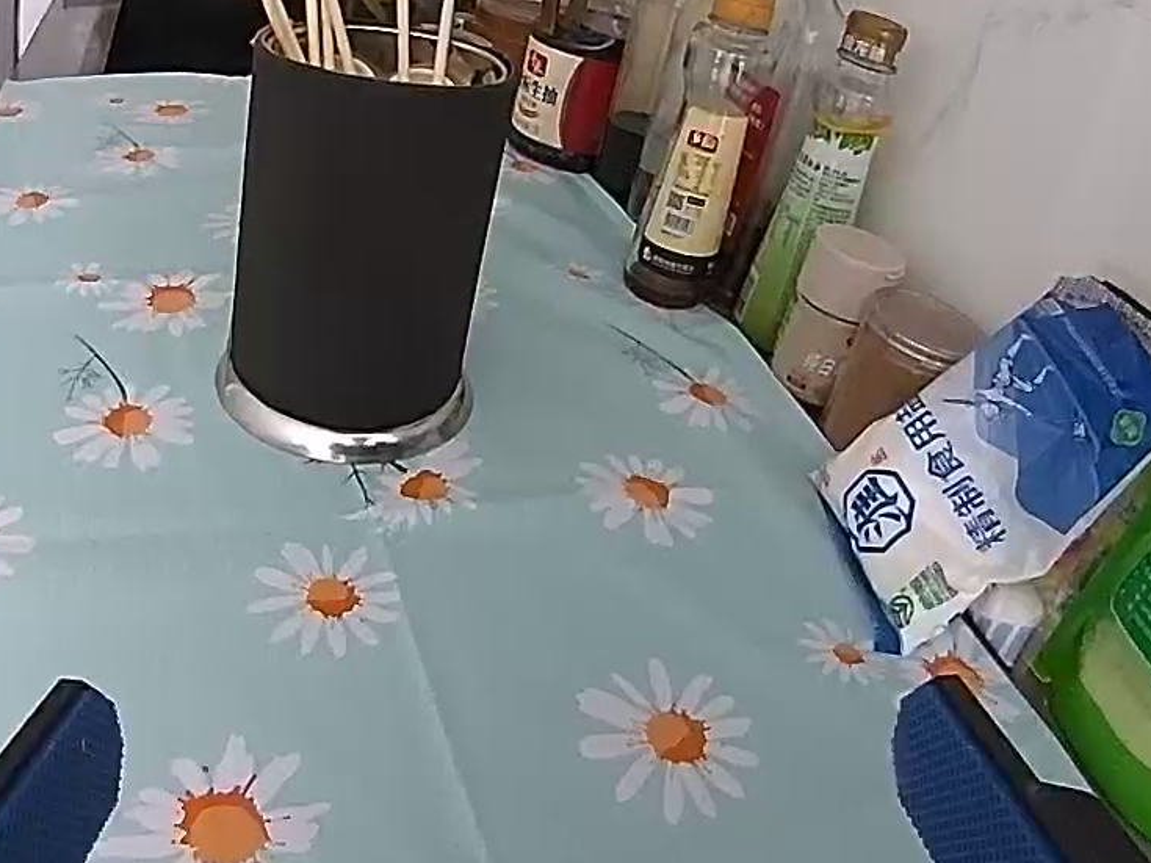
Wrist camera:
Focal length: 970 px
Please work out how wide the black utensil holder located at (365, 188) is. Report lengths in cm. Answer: 10.0 cm.
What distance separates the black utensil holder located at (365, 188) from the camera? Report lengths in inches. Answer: 13.7 in.
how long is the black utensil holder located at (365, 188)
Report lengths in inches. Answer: 7.6 in.
